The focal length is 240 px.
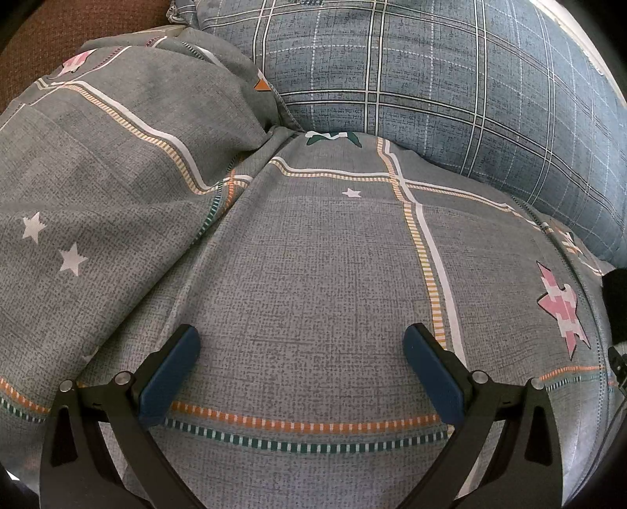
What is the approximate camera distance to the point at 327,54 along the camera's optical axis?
0.232 metres

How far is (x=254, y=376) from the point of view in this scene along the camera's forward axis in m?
0.095

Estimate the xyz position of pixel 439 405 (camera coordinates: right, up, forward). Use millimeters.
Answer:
(50, -55, 65)

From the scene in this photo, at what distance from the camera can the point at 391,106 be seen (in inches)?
9.96

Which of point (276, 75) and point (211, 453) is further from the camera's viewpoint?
point (276, 75)

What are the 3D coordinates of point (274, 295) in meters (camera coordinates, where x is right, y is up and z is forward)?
(-0.014, -0.020, 0.123)

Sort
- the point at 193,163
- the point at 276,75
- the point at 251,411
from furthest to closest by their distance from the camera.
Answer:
the point at 276,75 → the point at 193,163 → the point at 251,411

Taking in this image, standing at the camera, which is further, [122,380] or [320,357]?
[320,357]

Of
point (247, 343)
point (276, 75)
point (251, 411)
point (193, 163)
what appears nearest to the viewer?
point (251, 411)

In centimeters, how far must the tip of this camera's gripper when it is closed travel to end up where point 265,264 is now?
3.7

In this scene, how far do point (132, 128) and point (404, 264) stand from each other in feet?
0.706

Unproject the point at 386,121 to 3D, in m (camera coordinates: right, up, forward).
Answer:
(0.111, 0.175, 0.267)

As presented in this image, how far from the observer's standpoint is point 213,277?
0.126 meters

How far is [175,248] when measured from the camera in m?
0.127

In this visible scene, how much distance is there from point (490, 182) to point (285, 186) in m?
0.322

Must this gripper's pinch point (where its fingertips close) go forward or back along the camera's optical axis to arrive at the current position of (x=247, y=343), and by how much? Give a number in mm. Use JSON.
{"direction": "back", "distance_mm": 26}

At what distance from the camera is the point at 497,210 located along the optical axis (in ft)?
0.665

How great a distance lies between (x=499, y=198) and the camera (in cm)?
23.4

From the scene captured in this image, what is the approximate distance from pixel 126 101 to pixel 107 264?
0.143m

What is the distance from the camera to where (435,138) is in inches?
10.36

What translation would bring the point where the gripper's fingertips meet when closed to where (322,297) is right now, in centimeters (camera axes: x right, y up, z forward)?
(1.1, 1.3, -0.7)

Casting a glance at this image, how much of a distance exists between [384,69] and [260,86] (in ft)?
0.530

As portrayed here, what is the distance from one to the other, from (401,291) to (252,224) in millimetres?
102

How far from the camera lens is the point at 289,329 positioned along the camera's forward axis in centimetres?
11.0

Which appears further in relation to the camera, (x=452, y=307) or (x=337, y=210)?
(x=337, y=210)

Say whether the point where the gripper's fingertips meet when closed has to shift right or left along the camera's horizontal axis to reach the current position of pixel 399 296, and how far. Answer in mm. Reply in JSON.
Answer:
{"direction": "right", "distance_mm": 54}

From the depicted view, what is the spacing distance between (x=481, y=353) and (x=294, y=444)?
0.107m
